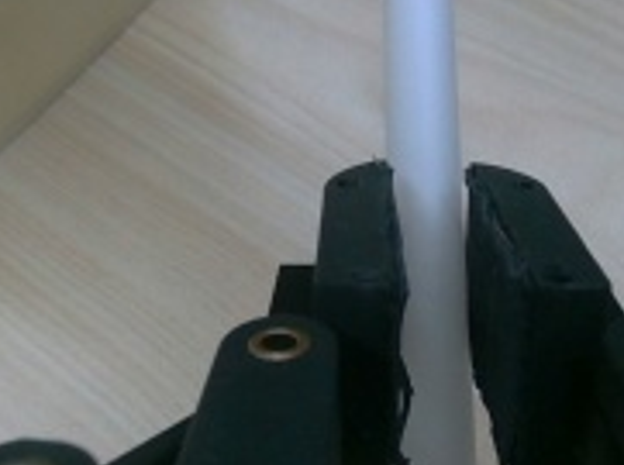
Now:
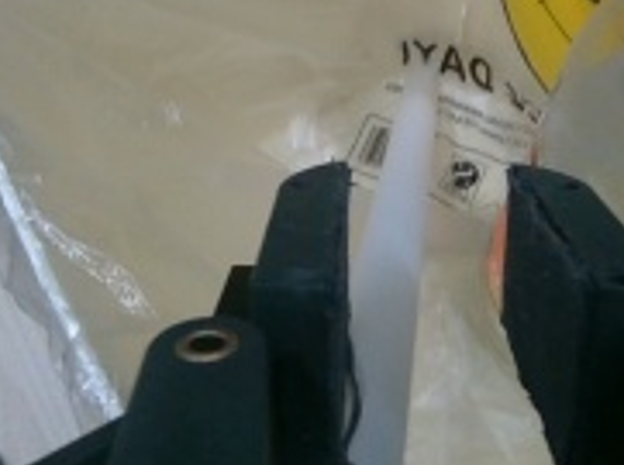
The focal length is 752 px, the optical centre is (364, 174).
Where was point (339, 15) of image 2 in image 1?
out of view
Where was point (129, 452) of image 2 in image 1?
on the gripper
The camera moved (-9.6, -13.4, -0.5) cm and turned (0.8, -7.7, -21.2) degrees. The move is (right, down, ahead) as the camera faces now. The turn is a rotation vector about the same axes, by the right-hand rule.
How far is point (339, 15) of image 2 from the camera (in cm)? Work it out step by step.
Match in image 1: out of view, so can't triangulate
Depth by eye ≈ 24.1 cm
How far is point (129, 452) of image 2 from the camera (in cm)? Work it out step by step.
Match in image 1: it moves with the camera, so can't triangulate
Depth by eye ≈ 5.7 cm
